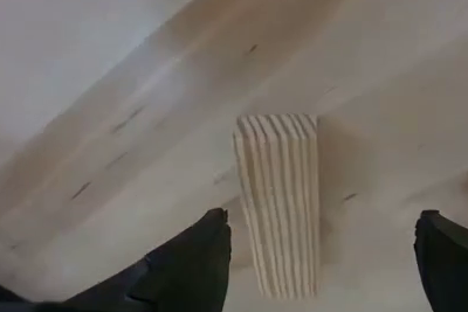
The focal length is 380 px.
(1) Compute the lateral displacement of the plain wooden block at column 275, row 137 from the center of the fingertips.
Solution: 0.014m to the left
